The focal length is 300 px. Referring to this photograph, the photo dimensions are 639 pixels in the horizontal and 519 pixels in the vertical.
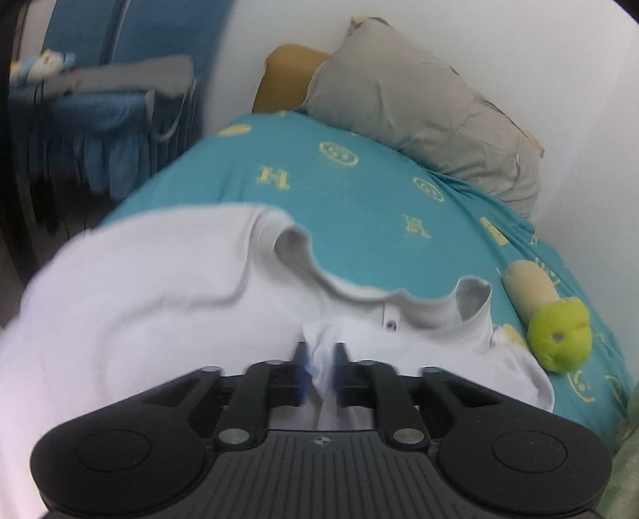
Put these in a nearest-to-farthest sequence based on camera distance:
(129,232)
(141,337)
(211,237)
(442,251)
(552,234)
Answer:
(141,337) < (129,232) < (211,237) < (442,251) < (552,234)

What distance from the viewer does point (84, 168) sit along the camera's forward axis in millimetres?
447

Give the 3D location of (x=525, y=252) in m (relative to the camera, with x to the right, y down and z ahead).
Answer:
(0.411, -0.053, 0.500)

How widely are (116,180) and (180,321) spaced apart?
0.521 m

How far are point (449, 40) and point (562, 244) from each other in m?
0.791

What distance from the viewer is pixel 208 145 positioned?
1.176 feet

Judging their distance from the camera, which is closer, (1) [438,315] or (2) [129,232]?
(2) [129,232]

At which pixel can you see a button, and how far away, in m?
(389, 321), 0.195 m

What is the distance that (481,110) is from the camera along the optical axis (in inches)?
21.94

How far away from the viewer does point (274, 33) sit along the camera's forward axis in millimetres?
607

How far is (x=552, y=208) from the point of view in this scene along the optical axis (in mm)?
886

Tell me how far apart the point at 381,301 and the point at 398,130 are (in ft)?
1.746

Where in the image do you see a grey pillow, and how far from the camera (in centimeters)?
[419, 103], 55.1 centimeters

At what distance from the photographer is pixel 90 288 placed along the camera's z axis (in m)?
0.130

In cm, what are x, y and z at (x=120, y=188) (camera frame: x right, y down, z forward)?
(-41.8, -18.6, 48.9)

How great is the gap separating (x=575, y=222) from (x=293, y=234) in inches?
43.47

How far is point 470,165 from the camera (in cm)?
59.6

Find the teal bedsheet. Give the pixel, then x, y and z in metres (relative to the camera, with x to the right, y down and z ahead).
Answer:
[360, 192], at (0.048, -0.112, 0.372)

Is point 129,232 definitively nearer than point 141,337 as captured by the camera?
No

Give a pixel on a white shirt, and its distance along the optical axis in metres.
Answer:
[159, 303], 0.147 metres

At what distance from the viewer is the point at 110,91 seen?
1.229 feet
